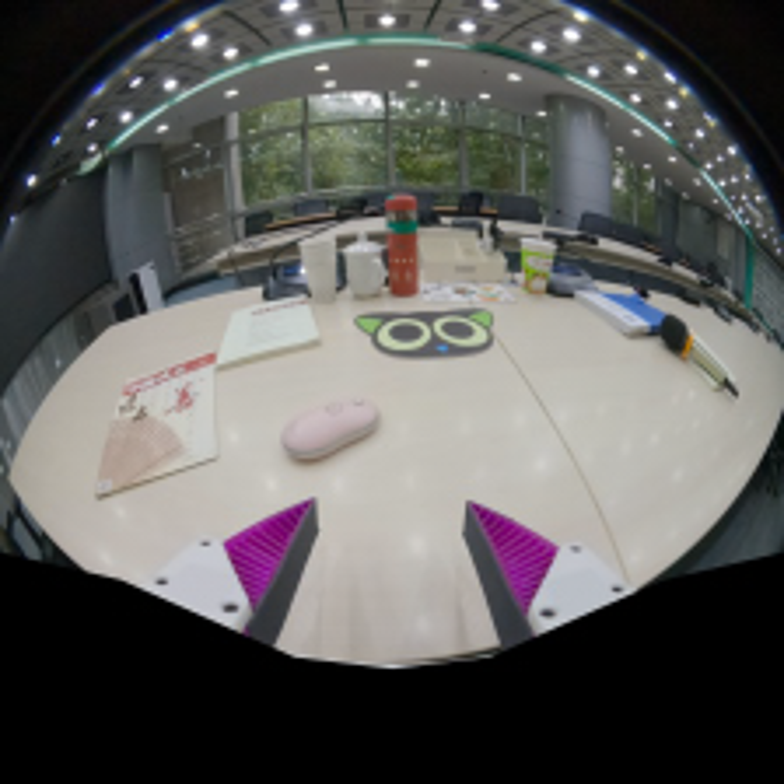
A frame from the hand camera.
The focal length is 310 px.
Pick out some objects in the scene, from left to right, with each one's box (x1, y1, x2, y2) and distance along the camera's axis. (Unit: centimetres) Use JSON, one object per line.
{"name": "white notebook", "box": [217, 298, 318, 368], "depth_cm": 53.5}
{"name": "black office chair", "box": [245, 210, 273, 238], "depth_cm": 384.8}
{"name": "white cup", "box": [298, 238, 336, 304], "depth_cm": 56.7}
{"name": "black office chair", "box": [336, 196, 368, 217], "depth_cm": 250.8}
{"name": "white teapot", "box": [343, 231, 385, 298], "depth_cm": 58.8}
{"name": "cat face mat", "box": [354, 308, 494, 357], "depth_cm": 50.3}
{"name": "red thermos bottle", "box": [385, 196, 420, 298], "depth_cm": 53.8}
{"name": "beige box", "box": [416, 228, 508, 284], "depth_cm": 72.8}
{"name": "black office chair", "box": [458, 192, 483, 217], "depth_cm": 261.4}
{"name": "black office chair", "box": [497, 196, 542, 224], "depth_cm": 279.4}
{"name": "black office chair", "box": [578, 210, 616, 238], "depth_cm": 268.8}

